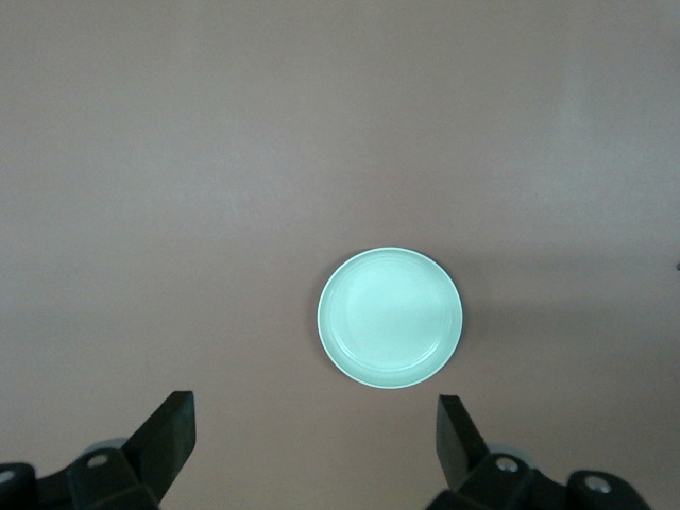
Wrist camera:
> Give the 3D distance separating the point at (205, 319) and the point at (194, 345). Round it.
4cm.
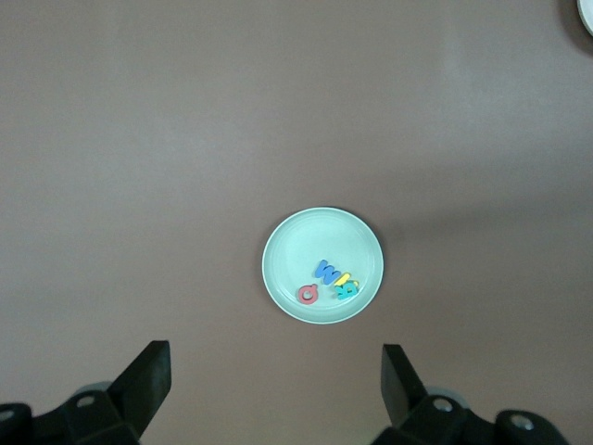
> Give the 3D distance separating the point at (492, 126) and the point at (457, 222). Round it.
16cm.
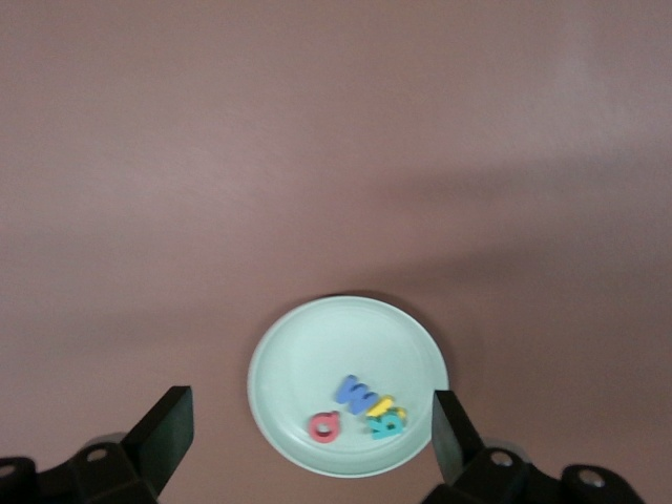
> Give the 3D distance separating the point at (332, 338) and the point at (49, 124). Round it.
35cm.
